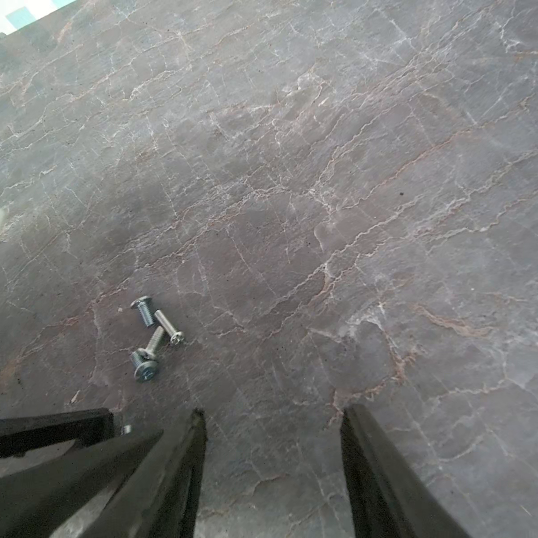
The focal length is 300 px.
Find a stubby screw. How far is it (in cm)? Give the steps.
Position in the image: (172, 331)
Edges: (158, 309), (180, 342)
Span in the image = √((180 − 158)² + (342 − 309)²) = 40 px
True span ≈ 2.2 cm
Depth = focal length × true span / span in the image = 300 × 2.2 / 40 = 16.5 cm
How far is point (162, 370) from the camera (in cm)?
15.8
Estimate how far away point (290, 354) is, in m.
0.14
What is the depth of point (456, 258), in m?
0.14
